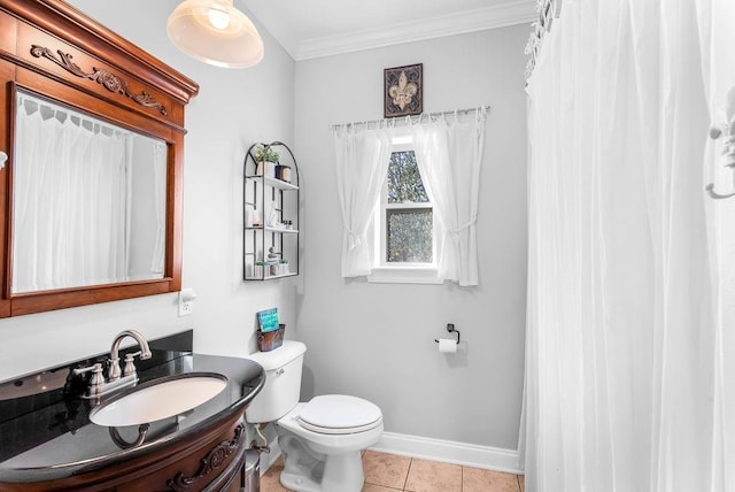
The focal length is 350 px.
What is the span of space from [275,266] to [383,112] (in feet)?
4.10

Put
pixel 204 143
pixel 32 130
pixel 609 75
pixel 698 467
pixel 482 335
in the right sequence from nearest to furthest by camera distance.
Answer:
pixel 698 467 < pixel 609 75 < pixel 32 130 < pixel 204 143 < pixel 482 335

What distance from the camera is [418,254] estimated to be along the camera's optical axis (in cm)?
241

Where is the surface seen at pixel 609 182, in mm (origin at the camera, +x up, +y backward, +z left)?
(137, -750, -519)

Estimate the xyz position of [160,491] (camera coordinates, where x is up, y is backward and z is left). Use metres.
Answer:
(-0.57, -0.82, 0.49)

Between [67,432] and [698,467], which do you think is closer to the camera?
[698,467]

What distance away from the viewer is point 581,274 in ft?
2.99

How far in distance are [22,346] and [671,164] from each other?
5.26 ft

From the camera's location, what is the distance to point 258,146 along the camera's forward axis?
202 centimetres

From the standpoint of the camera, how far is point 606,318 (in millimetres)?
742

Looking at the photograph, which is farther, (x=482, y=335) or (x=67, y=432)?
(x=482, y=335)

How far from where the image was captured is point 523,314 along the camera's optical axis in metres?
2.12

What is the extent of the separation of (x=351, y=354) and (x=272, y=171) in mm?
1317

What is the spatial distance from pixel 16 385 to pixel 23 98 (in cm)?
81

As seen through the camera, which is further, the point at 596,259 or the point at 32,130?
the point at 32,130

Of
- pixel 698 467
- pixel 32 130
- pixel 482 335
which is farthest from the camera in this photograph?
pixel 482 335

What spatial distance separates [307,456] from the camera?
2123 millimetres

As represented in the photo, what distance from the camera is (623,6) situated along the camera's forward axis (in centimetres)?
72

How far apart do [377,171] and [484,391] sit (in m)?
1.56

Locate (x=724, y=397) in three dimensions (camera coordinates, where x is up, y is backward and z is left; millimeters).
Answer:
(-198, -457, -467)

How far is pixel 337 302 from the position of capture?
8.04ft

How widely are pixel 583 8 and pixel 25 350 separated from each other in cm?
182

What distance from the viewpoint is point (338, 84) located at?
2457 millimetres
